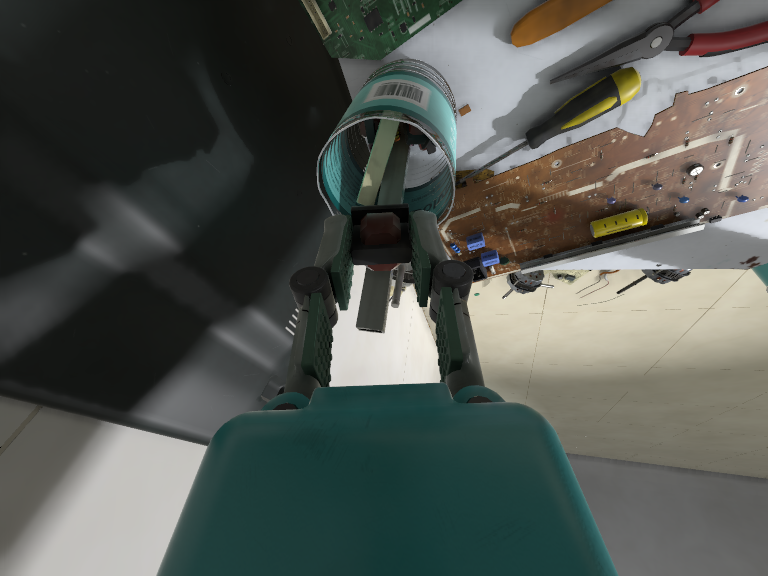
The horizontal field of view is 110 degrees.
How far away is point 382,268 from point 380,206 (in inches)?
1.26

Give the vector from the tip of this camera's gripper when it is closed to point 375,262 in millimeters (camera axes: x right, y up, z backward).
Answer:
(-3, -6, -1)

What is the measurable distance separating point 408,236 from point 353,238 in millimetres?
28

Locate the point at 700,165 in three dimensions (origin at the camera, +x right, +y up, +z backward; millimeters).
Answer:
(273, 106, -234)

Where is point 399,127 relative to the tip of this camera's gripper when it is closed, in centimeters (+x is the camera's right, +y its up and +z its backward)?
(1.4, 11.3, -8.8)

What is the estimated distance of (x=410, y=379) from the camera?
78.2cm

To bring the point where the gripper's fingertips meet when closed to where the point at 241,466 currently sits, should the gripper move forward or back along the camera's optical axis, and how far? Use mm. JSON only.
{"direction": "back", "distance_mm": 87}

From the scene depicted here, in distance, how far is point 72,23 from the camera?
130mm

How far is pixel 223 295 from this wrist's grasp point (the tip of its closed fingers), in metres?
0.142

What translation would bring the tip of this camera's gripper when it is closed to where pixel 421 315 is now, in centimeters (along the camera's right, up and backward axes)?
(13.4, -11.6, -82.6)

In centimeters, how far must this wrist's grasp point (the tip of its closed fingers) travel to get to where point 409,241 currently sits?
1.4

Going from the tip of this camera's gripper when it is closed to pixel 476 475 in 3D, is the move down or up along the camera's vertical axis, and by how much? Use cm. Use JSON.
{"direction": "down", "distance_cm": 5.1}

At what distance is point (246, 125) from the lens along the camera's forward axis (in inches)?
8.61

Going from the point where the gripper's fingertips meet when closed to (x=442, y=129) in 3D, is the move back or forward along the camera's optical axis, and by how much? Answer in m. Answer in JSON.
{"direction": "forward", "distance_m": 0.025}

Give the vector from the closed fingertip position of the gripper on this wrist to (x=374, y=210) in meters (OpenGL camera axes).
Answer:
(-0.004, 0.021, -0.004)

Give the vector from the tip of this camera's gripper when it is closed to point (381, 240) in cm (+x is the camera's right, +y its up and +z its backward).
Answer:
(0.0, 0.4, 0.5)

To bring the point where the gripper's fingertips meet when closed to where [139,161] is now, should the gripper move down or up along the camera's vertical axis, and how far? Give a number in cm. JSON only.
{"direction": "up", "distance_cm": 5.4}

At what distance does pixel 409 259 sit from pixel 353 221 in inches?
1.44

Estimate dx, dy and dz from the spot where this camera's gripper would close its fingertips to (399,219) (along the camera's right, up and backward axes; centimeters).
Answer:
(0.9, 1.6, -0.3)

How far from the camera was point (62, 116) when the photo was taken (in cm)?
12.8
